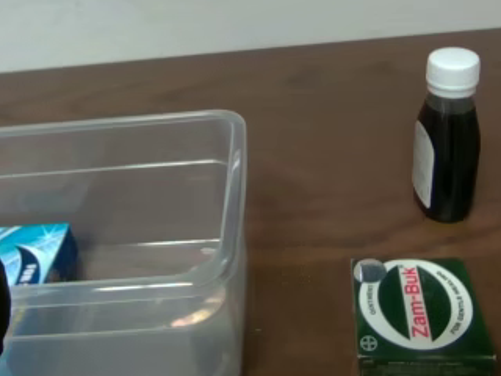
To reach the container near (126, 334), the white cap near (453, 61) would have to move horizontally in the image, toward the left.
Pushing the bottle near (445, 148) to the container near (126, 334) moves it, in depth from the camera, closer
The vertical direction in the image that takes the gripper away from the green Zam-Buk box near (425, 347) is up.
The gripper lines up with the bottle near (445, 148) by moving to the right.
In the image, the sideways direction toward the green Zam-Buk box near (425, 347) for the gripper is right.
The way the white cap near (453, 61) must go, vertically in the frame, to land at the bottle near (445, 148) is down.
